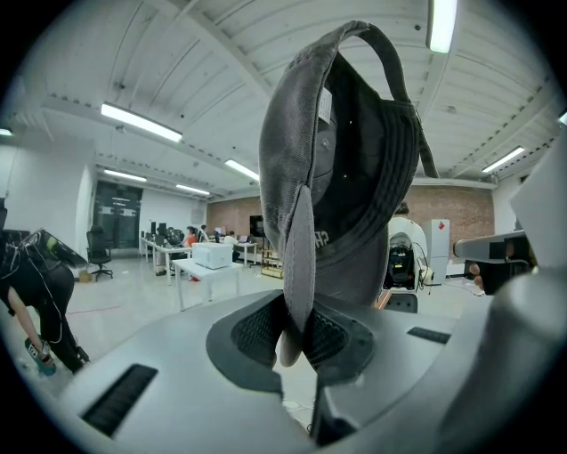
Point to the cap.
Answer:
(354, 178)

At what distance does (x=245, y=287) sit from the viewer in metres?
2.587

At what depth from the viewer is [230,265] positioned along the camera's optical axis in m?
1.529

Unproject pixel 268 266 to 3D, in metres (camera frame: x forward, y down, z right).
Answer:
(3.811, 1.155, -0.441)

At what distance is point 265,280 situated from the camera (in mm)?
2991

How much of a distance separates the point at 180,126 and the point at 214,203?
388.2cm

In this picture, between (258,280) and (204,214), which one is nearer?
(258,280)

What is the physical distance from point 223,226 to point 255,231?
1.574 meters

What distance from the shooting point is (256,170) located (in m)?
3.450

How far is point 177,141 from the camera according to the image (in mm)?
1859

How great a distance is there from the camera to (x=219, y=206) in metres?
5.073

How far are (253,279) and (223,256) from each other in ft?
5.915

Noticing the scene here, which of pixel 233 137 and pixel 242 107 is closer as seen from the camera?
pixel 242 107

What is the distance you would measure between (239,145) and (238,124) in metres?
0.596

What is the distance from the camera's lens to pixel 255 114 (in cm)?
156.5

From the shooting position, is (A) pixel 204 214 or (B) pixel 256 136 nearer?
(B) pixel 256 136

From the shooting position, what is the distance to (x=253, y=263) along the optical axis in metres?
4.400

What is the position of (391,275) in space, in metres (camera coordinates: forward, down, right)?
(0.821, 0.369, 0.811)
